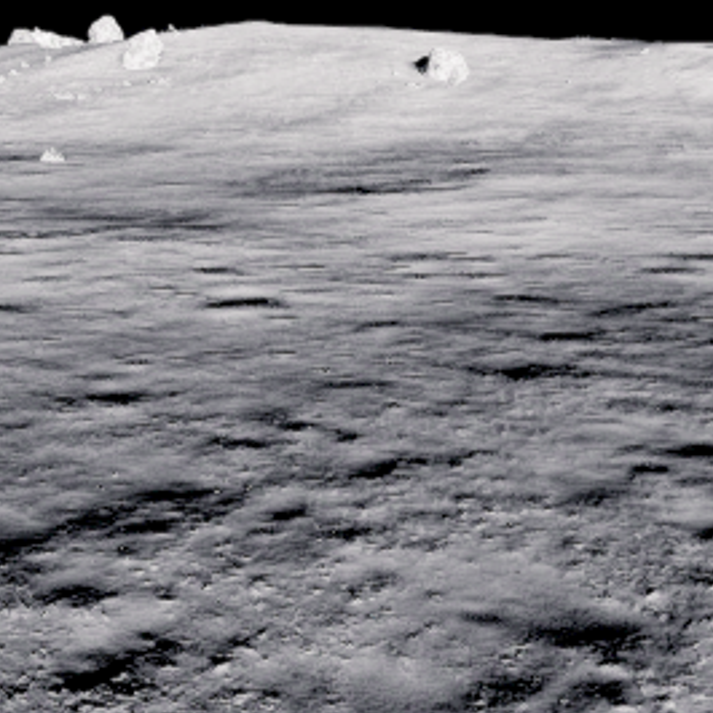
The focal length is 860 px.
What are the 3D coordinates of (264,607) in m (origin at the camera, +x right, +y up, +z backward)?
(-0.77, -1.99, -6.85)

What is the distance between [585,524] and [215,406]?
493cm

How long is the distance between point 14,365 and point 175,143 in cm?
3783

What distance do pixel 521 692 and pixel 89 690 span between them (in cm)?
294

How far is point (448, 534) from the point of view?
26.6 feet

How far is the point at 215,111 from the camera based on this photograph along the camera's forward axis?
56439mm

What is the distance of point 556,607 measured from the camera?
7.06m

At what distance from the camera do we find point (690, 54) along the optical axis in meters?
73.5

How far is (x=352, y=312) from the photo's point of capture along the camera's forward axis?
1606 centimetres

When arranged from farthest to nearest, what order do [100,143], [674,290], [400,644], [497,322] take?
1. [100,143]
2. [674,290]
3. [497,322]
4. [400,644]

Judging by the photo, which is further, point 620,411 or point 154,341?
point 154,341

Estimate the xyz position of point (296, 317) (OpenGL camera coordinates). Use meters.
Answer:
(-1.18, 0.73, -15.63)

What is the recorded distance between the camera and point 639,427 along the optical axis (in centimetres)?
1084

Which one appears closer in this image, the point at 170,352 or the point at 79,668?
the point at 79,668

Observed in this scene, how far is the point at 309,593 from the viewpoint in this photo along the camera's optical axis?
7.07 metres

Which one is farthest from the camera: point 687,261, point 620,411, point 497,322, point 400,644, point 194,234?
point 194,234

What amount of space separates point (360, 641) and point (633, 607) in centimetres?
223

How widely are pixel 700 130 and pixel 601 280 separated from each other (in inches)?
1416

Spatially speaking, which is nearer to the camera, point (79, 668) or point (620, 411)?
point (79, 668)

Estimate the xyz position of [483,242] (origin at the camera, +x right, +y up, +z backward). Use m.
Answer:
(3.18, 3.01, -22.83)

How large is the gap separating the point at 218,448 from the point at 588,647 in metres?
4.73

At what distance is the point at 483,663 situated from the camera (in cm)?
633

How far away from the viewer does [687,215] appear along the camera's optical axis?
27229 mm
